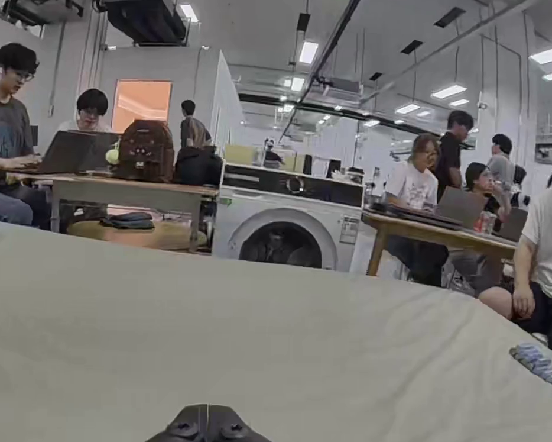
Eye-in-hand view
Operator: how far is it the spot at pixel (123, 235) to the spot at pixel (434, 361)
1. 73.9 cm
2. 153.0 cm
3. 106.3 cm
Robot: 2.
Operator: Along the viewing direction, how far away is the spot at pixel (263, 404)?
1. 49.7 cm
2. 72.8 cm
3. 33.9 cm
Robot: 3.
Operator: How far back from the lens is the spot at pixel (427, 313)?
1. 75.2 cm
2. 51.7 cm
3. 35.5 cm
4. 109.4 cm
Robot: 1.
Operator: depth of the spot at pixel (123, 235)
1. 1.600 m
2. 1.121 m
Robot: 1.
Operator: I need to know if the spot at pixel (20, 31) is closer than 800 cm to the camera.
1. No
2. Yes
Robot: 2.
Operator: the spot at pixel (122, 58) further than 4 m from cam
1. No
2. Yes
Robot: 2.
